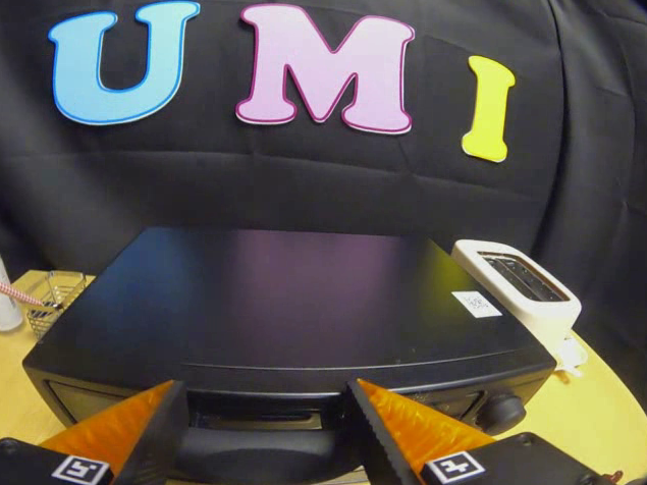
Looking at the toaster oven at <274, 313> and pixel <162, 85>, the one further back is pixel <162, 85>.
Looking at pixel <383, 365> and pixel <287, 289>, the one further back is pixel <287, 289>.
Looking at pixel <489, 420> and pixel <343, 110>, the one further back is pixel <343, 110>.
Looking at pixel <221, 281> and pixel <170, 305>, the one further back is pixel <221, 281>.
